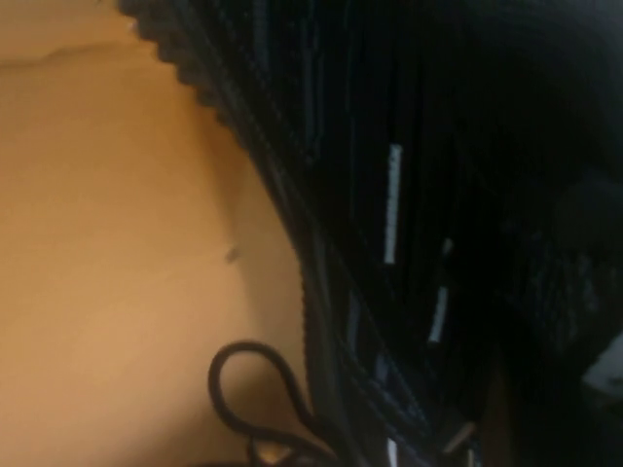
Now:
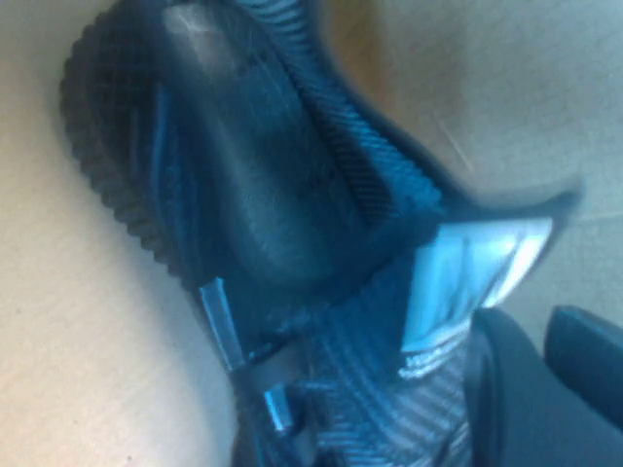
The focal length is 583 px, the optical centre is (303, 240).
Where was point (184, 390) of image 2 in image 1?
[99, 336]
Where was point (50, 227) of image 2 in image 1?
[45, 221]
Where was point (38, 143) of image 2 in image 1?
[50, 172]
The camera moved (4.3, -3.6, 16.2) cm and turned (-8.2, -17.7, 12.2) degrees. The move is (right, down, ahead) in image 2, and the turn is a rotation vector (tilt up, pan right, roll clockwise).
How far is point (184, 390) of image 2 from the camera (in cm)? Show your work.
Match in image 1: (99, 336)
Lens distortion: small
Without the rotation = (99, 336) rotated by (8.2, 17.7, -12.2) degrees = (302, 269)
Disparity in y = 269 − 390 = -121 px
Pixels from centre = 269 − 240 = 29 px
Depth = (focal length × move down − pixels from centre × move ahead) / disparity = (583 × (-3.6) − 29 × 16.2) / (-121) = (-2098.8 − 469.8) / (-121) = -2568.6 / (-121) = 21.2 cm
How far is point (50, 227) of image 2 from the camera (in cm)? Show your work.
Match in image 1: (45, 221)
Lens distortion: small
Without the rotation = (45, 221) rotated by (8.2, 17.7, -12.2) degrees = (231, 175)
Disparity in x = 231 − 50 = 181 px
Pixels from centre = 231 − 303 = -72 px
Depth = (focal length × move right − pixels from centre × move ahead) / disparity = (583 × 4.3 − (-72) × 16.2) / 181 = (2506.9 − (-1166.4)) / 181 = 3673.3 / 181 = 20.3 cm
